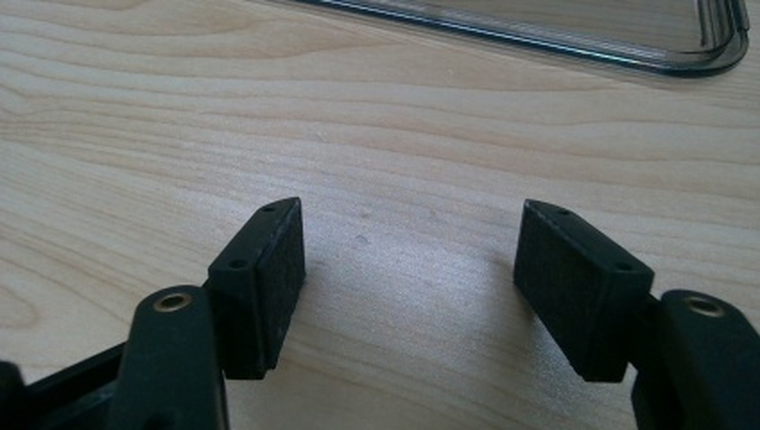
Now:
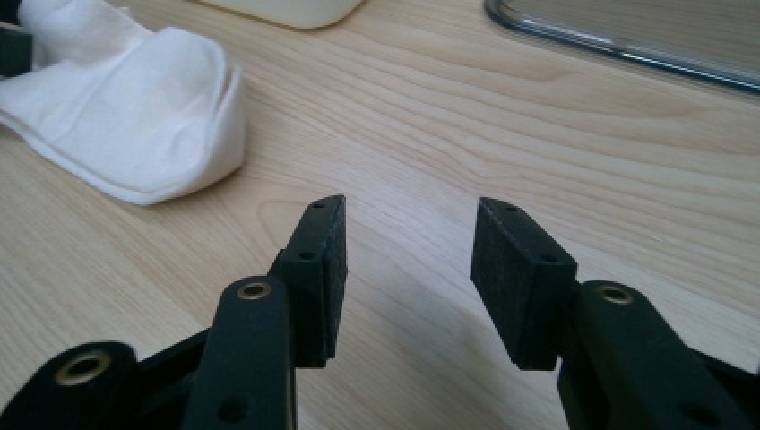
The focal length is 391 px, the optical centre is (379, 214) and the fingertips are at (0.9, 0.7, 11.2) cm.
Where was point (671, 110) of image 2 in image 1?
[234, 24]
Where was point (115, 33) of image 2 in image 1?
out of view
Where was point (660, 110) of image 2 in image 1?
[224, 25]
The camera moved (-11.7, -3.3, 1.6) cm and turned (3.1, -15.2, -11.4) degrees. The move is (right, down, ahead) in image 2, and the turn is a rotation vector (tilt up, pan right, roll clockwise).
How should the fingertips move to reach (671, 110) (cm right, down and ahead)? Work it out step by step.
In image 1: (234, 24)
Lens distortion: small
With the camera's turn undone = (234, 24) rotated by (-3.1, 15.2, 11.4) degrees = (380, 44)
Disparity in x = 380 − 671 = -291 px
Pixels from centre = 380 − 379 = 1 px
Depth = (focal length × move right − pixels from centre × move ahead) / disparity = (391 × (-11.7) − 1 × 1.6) / (-291) = (-4574.7 − 1.6) / (-291) = -4576.3 / (-291) = 15.7 cm
Right of the camera ≈ 11.9 cm
Down from the camera ≈ -4.2 cm
From the fingertips = (right, down, depth) − fingertips = (11.9, -4.2, 15.7) − (0.9, 0.7, 11.2) = (11.0, -4.9, 4.5) cm
If I closed now, would that point be between the fingertips? no
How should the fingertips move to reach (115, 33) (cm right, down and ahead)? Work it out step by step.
In image 1: out of view, so can't triangulate
Estimated depth ≈ 20.3 cm
Right of the camera ≈ -13.9 cm
Down from the camera ≈ -9.5 cm
From the fingertips = (right, down, depth) − fingertips = (-13.9, -9.5, 20.3) − (0.9, 0.7, 11.2) = (-14.8, -10.2, 9.1) cm
If I closed now, would that point be between the fingertips? no
